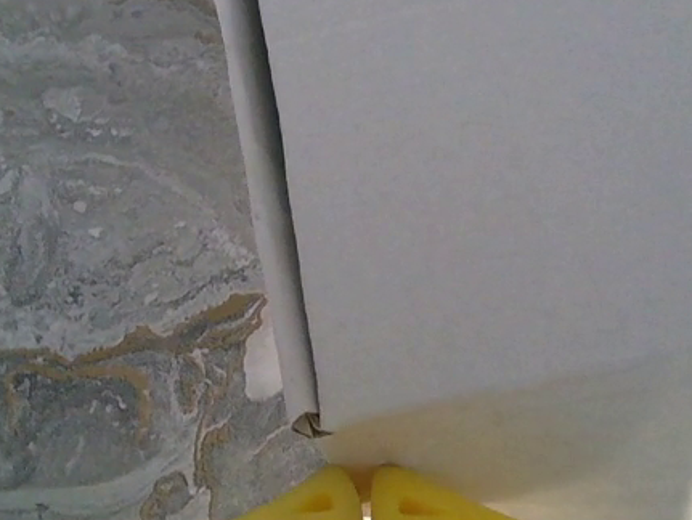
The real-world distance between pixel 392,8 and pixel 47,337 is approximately 8.6 cm.
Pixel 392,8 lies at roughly 9.7 cm from the camera.
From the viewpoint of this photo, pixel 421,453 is 8.7 cm away.
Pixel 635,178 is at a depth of 8.3 cm.
